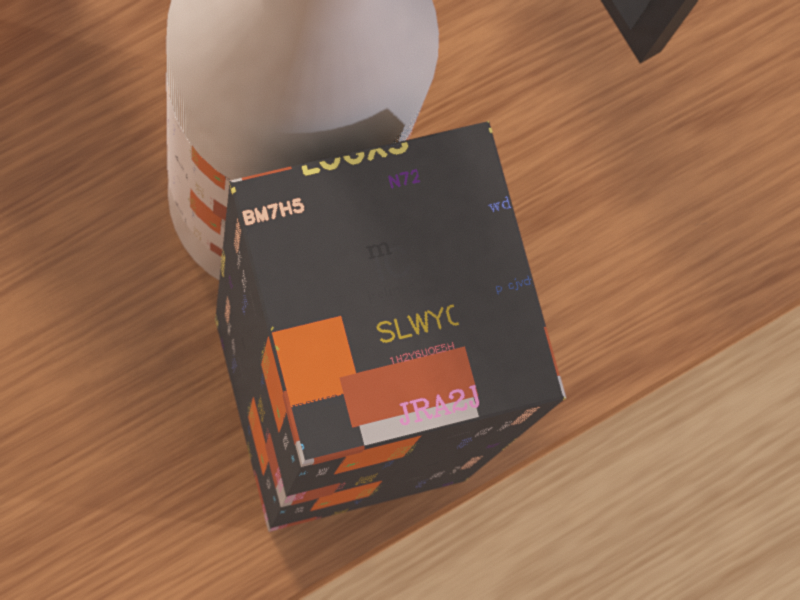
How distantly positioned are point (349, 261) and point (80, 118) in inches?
9.53

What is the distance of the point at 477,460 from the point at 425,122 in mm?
155

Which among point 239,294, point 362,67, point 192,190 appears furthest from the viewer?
point 192,190

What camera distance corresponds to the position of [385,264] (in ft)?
1.906

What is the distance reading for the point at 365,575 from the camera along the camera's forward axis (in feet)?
5.336

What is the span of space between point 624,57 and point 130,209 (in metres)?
0.191

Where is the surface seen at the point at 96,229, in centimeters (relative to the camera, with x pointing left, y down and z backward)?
(10.8, -2.5, -78.6)

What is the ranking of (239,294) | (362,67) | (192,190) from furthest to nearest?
(192,190) > (239,294) > (362,67)

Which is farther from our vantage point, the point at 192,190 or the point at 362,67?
the point at 192,190

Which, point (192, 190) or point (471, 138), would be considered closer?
point (471, 138)

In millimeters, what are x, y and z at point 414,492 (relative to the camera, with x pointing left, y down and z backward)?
(-5, 67, -769)

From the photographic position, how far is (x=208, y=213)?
69.9cm

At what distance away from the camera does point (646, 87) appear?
32.15 inches

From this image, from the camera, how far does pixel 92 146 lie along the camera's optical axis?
791mm

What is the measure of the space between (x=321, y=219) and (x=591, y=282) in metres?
0.237

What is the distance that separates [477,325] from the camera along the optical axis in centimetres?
58.0

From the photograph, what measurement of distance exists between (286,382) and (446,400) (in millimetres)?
42

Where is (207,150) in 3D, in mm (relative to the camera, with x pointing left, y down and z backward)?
(55, -43, -628)

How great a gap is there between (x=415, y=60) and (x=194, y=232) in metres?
0.168

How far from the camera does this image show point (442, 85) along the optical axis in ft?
2.654

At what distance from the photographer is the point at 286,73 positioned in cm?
57.4

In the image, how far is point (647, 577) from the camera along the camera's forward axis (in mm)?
1647
